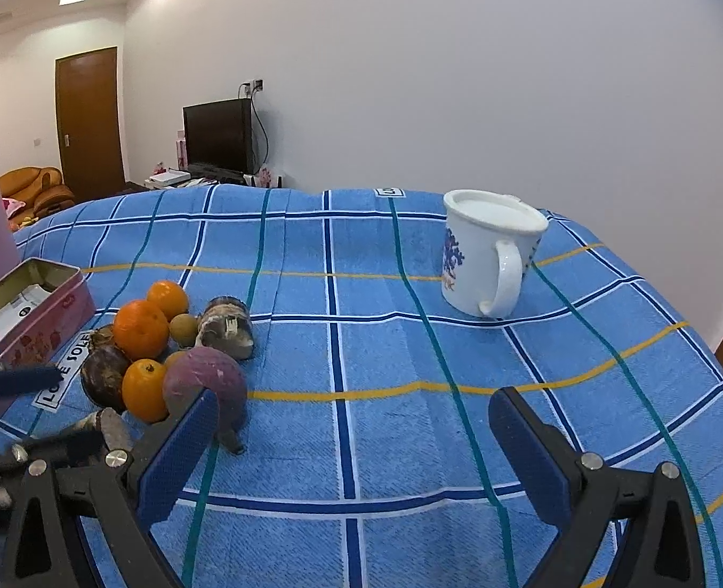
<question>Pick the nearer of the point at (x=199, y=240) and the point at (x=255, y=22).
1. the point at (x=199, y=240) 2. the point at (x=255, y=22)</question>
<answer>1</answer>
<question>Pick the nearer of the point at (x=432, y=307) and the point at (x=486, y=413).
1. the point at (x=486, y=413) 2. the point at (x=432, y=307)</question>
<answer>1</answer>
<question>Pick the nearer of the point at (x=473, y=506) and the point at (x=478, y=36).
1. the point at (x=478, y=36) 2. the point at (x=473, y=506)</question>
<answer>2</answer>
<question>What distance is the point at (x=344, y=175) from the camera at?
1. 2906 mm 2. 2056 mm 3. 1455 mm 4. 1030 mm</question>
<answer>3</answer>
<question>How far apart, point to point, are the point at (x=473, y=506) and the point at (x=432, y=307)?
1. 119 mm 2. 294 mm 3. 187 mm 4. 461 mm</question>
<answer>3</answer>
